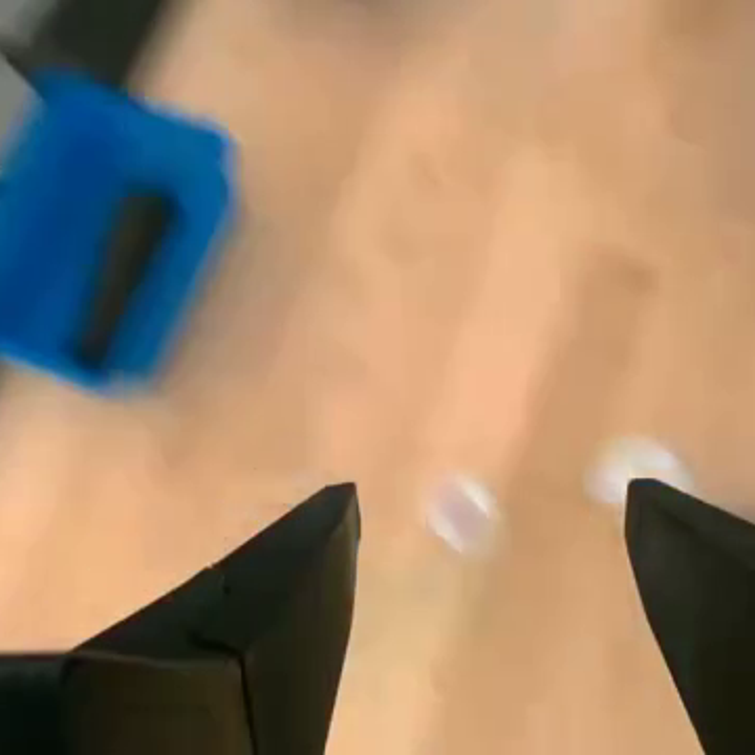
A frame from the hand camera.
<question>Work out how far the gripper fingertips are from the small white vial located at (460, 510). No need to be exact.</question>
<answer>10 inches</answer>
